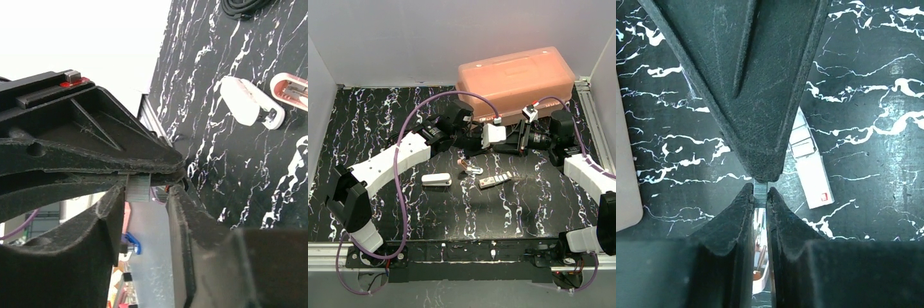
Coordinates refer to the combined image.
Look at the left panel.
Input: how far forward must the claw go to be level with the white stapler at (x=250, y=103)
Output: Around 174 millimetres.
Input: Please report the left/right offset of the white stapler at (x=250, y=103) from the gripper.
Output: Right 116 millimetres.
